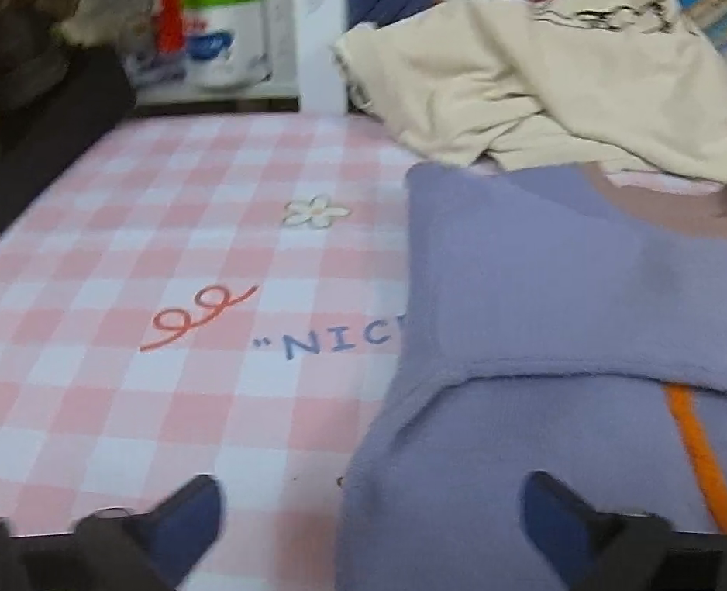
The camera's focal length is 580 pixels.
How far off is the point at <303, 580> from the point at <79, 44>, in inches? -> roughly 20.2 in
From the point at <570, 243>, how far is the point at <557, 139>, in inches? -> roughly 5.5 in
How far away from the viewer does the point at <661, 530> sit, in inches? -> roughly 3.4 in
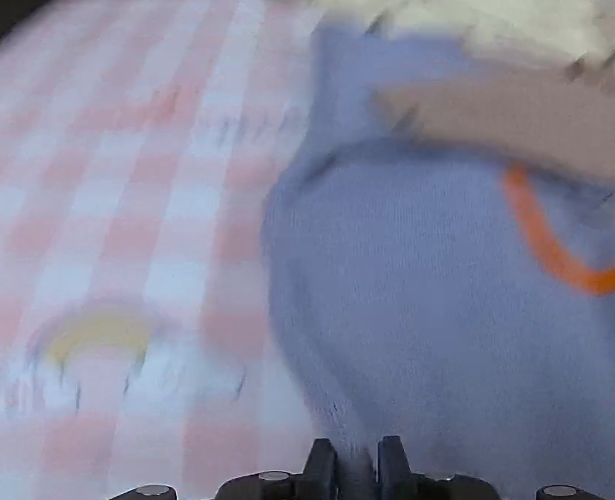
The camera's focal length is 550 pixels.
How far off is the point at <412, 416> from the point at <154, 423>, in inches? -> roughly 3.7 in
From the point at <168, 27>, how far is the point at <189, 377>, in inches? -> roughly 12.9 in
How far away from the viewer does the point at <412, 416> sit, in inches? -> roughly 7.5 in
